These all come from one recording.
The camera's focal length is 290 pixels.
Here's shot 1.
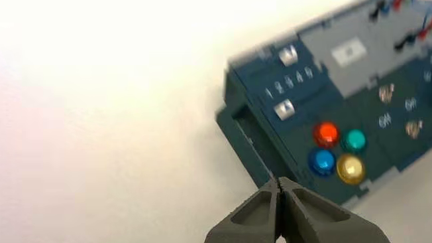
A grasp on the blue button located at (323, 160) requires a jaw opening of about 2.6 centimeters.
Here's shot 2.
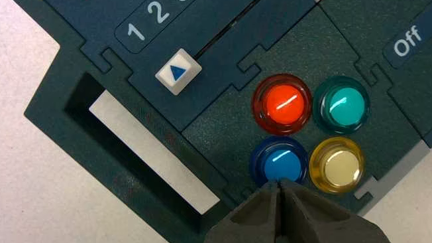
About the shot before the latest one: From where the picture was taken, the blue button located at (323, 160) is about 31.5 centimeters away.
